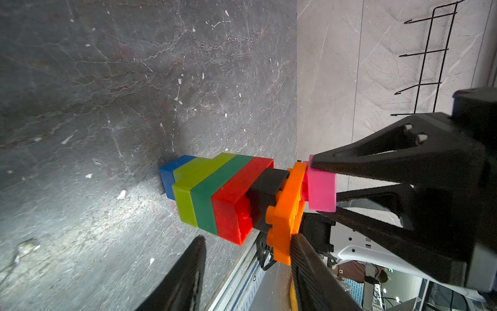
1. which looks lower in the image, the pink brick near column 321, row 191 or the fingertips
In the image, the fingertips appear lower than the pink brick near column 321, row 191.
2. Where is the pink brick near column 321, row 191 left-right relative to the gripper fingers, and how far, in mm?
About 53 millimeters to the right.
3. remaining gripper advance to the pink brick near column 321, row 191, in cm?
3.7 centimeters ahead.
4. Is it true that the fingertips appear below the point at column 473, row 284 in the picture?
No.
